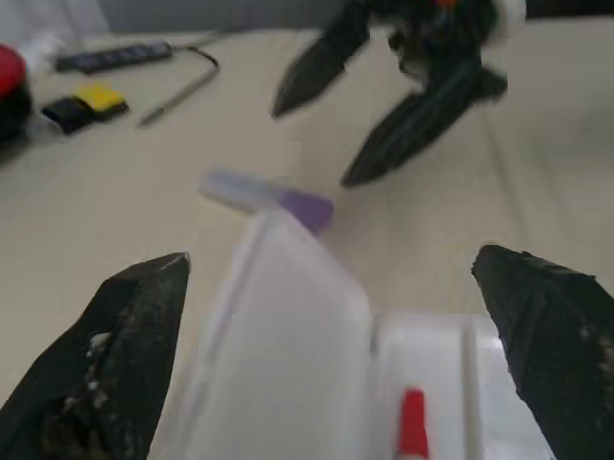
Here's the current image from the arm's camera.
the depth at the lilac marker? [centimetres]
=> 32cm
